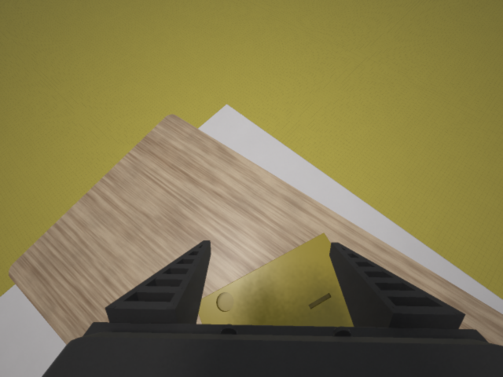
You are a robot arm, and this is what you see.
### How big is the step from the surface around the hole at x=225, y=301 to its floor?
0.8 cm

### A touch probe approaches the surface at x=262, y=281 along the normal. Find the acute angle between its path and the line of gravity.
0 degrees

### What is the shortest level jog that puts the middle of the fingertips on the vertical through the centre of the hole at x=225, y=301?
6.9 cm

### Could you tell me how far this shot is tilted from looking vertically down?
22 degrees

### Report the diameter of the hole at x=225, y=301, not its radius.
2.2 cm

